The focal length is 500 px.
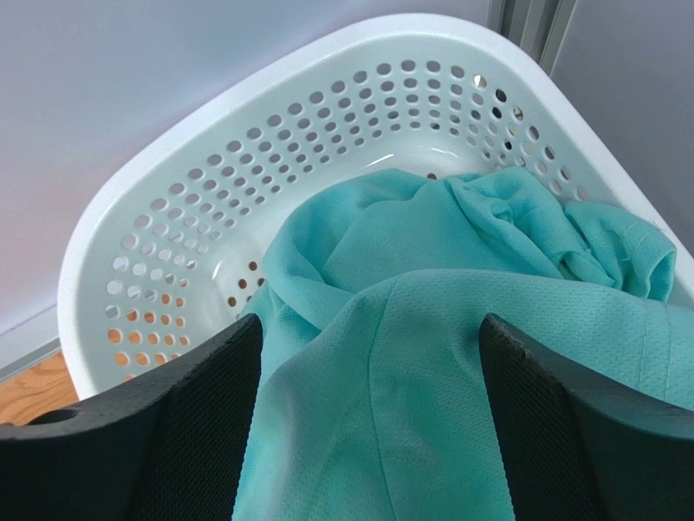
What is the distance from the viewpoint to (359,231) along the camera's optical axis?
0.22 m

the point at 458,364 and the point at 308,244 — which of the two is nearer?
the point at 458,364

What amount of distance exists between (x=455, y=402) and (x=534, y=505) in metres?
0.06

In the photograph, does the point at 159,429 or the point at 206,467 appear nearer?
the point at 159,429

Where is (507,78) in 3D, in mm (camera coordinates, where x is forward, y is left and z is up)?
(220, -73, 82)

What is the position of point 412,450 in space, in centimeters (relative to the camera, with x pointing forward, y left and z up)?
(15.5, -2.1, -6.0)

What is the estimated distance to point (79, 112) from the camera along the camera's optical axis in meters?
0.23

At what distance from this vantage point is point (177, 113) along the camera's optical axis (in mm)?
252

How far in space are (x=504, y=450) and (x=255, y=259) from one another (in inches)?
8.49

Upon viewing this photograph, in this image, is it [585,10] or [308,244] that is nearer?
[308,244]

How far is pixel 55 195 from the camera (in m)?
0.27

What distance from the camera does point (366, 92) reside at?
10.29 inches

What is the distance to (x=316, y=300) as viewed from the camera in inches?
7.40

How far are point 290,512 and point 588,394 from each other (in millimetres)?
106

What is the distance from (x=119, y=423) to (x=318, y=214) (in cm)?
16.7

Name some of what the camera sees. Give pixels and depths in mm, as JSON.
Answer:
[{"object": "white basket", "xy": [236, 163], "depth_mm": 263}, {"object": "mint green t-shirt", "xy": [444, 336], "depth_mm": 159}]

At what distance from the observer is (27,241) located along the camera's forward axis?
0.29 meters

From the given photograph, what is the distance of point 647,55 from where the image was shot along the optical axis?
0.25 metres
